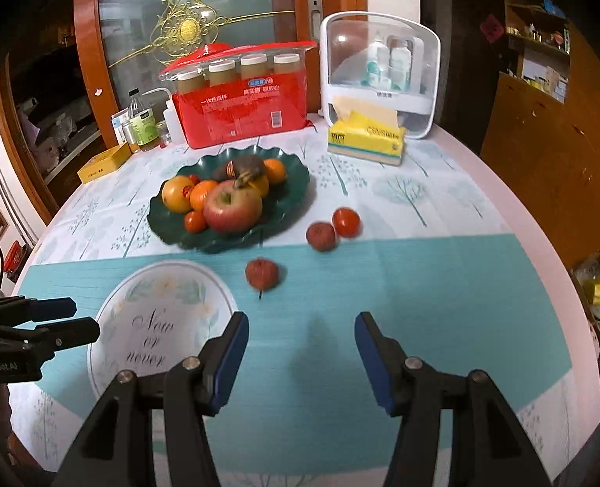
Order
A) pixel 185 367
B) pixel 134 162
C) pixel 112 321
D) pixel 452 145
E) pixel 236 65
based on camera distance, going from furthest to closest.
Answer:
pixel 134 162 → pixel 452 145 → pixel 236 65 → pixel 112 321 → pixel 185 367

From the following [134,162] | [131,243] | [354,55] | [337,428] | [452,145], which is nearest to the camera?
[337,428]

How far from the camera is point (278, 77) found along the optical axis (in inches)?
15.56

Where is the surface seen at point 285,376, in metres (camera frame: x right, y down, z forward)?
(-0.012, 0.107, 0.170)

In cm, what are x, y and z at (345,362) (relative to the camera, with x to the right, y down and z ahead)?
(3.7, 9.8, 17.6)

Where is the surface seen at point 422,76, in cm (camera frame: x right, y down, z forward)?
(25.9, -36.0, 36.4)

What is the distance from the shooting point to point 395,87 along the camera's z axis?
0.386 m

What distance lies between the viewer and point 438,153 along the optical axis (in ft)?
1.395

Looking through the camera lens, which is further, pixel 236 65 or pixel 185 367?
pixel 236 65

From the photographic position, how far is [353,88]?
15.41 inches

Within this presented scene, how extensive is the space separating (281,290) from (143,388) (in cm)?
17.6

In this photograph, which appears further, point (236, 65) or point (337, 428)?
point (236, 65)

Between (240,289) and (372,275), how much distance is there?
13.4cm

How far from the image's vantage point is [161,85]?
1.698ft

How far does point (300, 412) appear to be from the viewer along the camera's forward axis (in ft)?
0.490

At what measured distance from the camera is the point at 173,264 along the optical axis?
0.849ft

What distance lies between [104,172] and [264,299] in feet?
2.171

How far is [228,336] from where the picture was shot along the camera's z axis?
0.088m

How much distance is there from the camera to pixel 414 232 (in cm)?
27.1

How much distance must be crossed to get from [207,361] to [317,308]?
150 mm

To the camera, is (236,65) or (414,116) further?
(414,116)

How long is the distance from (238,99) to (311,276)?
40.1 cm

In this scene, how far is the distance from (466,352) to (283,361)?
17.0 centimetres
